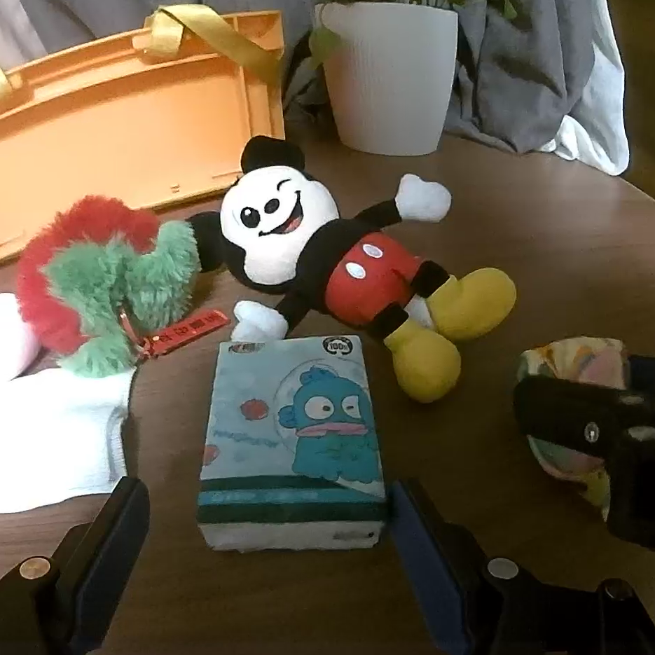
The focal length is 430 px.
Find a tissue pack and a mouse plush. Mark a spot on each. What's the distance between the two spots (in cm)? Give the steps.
Tissue pack: at (291, 473), depth ~ 11.5 cm
Mouse plush: at (279, 232), depth ~ 18.5 cm
Difference in the image plane ~ 9.0 cm
Depth difference = 18.5 - 11.5 = 7.0 cm
Straight-line distance = sqrt(difference in the image plane**2 + depth difference**2) = sqrt(9.0**2 + 7.0**2) = 11.4 cm
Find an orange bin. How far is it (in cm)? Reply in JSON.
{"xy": [107, 119], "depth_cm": 24.4}
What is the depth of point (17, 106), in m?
0.208
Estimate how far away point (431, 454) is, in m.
0.145
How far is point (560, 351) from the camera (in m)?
0.125
